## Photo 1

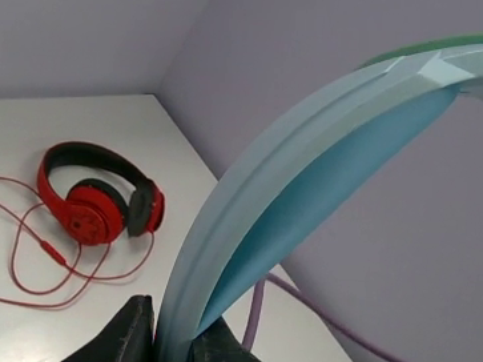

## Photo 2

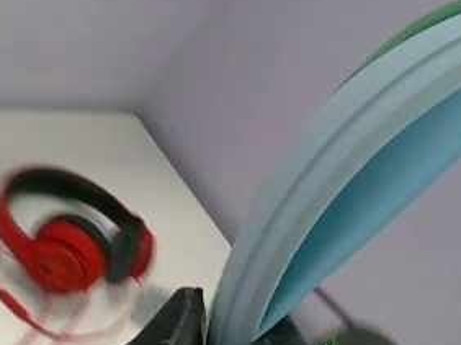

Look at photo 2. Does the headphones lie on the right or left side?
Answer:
left
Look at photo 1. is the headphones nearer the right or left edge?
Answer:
left
